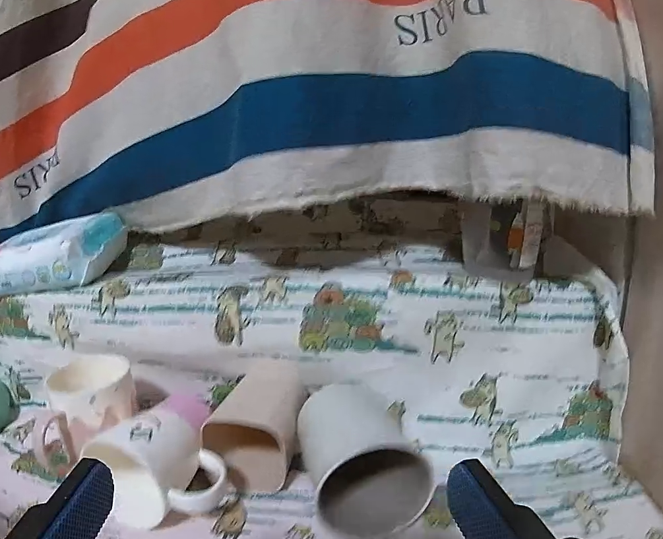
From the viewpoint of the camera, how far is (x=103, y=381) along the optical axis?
31.6 cm

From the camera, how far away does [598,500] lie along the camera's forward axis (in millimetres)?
252

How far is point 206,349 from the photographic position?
1.193ft

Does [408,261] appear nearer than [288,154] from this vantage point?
No

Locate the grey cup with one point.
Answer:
[364,460]

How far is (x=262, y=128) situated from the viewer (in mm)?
313

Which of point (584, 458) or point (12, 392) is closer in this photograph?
point (584, 458)

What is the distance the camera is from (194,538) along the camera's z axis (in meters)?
0.228

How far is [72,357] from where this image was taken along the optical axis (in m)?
0.372

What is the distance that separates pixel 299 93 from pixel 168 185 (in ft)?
0.592

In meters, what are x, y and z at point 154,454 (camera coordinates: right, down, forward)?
(-0.117, 0.120, 0.230)

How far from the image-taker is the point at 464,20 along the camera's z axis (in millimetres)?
269

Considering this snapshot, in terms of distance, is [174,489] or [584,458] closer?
[174,489]

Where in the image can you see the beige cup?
(258, 424)

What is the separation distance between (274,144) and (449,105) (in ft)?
0.515

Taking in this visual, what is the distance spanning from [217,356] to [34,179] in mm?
377

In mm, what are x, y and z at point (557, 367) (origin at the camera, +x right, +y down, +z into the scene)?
(237, 89, 366)

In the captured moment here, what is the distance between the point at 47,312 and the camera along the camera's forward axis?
0.365 m

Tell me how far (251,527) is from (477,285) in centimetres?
27.9
